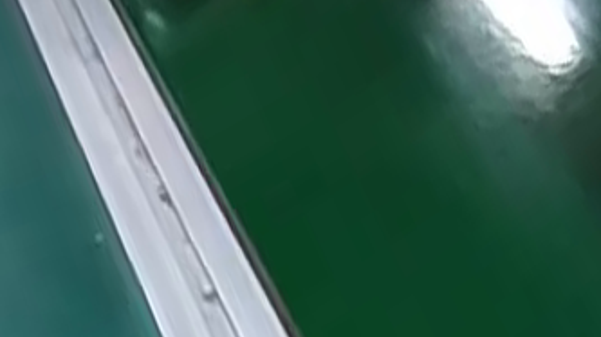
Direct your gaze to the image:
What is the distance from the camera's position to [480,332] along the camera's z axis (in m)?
0.73

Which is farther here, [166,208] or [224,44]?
[224,44]

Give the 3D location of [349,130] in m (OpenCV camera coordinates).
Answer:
(0.030, -0.024, 0.843)

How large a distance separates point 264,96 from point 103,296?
1.050 ft

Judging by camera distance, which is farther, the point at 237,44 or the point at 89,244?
the point at 237,44

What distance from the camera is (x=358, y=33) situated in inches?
30.62

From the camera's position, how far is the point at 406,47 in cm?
80.0

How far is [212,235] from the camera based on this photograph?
0.52m

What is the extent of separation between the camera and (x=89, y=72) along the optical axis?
609mm

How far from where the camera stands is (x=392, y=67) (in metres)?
0.81

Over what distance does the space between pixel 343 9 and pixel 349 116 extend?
3.82 inches

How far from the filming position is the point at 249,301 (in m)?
0.48

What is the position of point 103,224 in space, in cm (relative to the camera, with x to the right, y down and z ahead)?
(-7.3, 2.1, 51.2)

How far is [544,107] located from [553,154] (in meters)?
0.03

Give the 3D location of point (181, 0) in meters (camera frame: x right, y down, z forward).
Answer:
(-0.061, -0.087, 0.702)

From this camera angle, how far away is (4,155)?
54.1cm

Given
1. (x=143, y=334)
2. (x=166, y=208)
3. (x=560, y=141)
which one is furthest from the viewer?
(x=560, y=141)

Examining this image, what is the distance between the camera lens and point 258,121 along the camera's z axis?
808mm

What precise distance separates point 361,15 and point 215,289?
12.14 inches

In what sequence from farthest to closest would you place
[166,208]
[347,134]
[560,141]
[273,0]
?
[347,134]
[273,0]
[560,141]
[166,208]

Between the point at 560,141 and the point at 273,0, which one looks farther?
the point at 273,0

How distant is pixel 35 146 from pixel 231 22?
220 millimetres
